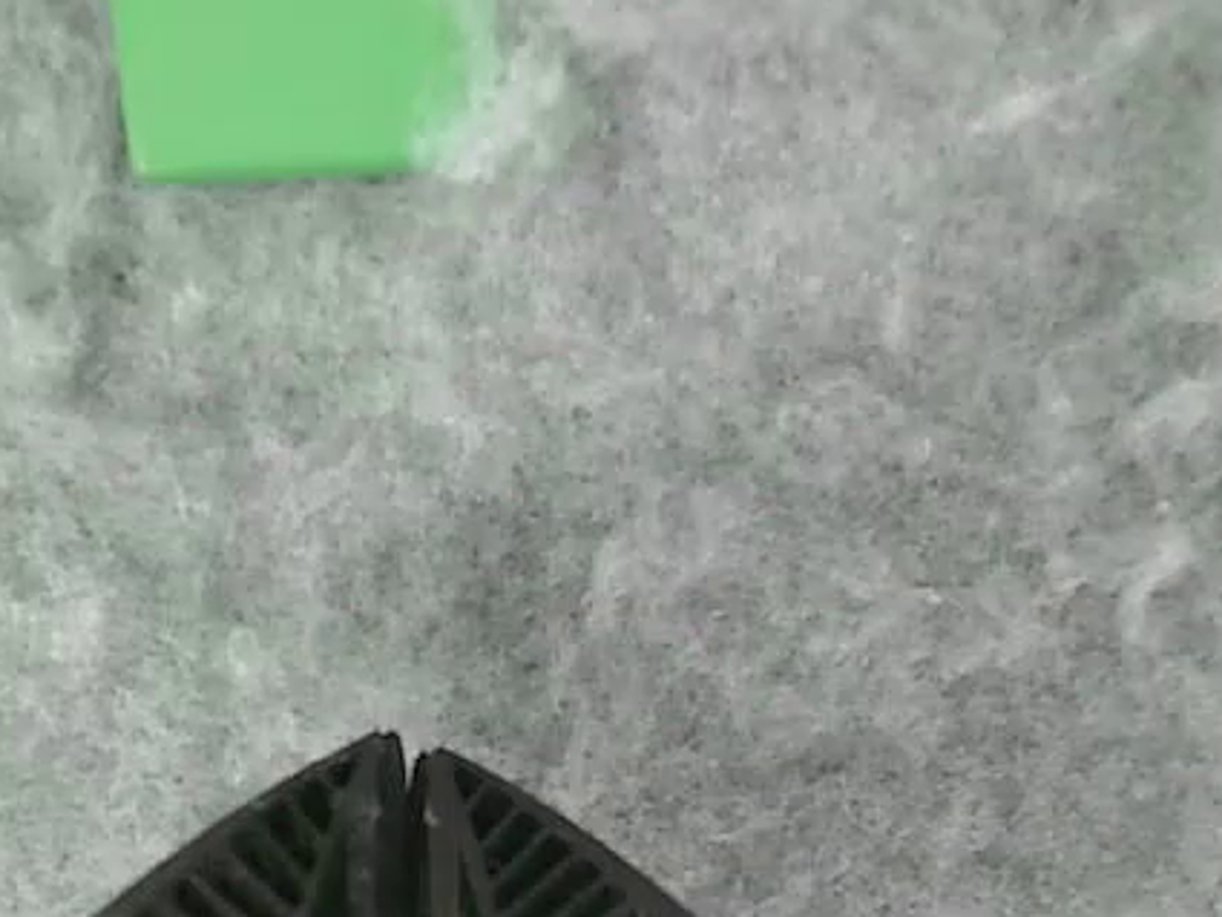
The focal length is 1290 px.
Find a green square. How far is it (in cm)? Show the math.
Position in the image: (303, 33)
Edges: (113, 34), (484, 34)
Span in the image = 484 - 113 = 371 px
Real span ≈ 3.3 cm
Depth = focal length × real span / span in the image = 1290 × 3.3 / 371 = 11.5 cm
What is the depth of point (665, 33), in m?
0.13
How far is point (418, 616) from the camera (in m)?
0.14
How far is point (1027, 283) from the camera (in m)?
0.14
